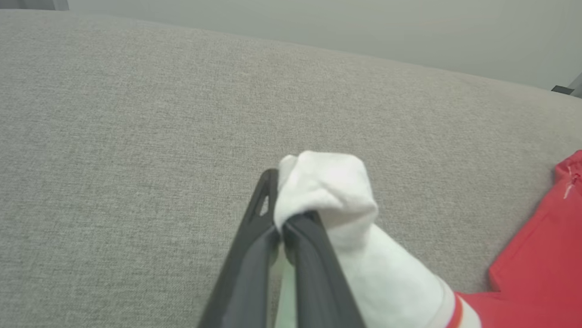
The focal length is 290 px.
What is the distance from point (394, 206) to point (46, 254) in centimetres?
21.4

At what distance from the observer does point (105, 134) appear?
196mm

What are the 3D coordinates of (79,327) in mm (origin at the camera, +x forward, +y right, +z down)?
(125, -98, 76)

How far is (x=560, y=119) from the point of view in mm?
406

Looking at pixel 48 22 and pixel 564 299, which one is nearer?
pixel 564 299

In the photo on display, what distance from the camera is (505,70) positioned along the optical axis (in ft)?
2.314

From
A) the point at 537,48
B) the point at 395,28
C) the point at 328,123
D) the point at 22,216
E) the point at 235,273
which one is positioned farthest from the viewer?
the point at 537,48

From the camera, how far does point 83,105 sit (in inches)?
8.23

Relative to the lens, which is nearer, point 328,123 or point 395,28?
point 328,123

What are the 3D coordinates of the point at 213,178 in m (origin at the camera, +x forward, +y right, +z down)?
(0.192, -0.052, 0.010)

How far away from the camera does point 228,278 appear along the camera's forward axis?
6.3cm

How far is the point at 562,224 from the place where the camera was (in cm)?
23.7

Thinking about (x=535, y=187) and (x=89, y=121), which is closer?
(x=89, y=121)

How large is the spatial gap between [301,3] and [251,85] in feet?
1.228

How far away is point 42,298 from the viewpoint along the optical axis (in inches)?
5.01

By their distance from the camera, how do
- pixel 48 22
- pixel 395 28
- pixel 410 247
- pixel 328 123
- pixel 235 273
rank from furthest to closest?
pixel 395 28 → pixel 48 22 → pixel 328 123 → pixel 410 247 → pixel 235 273

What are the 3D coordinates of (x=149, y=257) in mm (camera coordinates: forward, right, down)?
(151, -76, 50)

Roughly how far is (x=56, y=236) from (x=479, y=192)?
29.8 centimetres

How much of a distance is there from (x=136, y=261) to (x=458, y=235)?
8.20 inches

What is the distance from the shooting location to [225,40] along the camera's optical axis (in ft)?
1.121

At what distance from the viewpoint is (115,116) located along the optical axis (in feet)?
0.686

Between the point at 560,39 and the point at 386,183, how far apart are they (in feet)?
2.402

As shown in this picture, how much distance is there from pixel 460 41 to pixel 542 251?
1.863ft
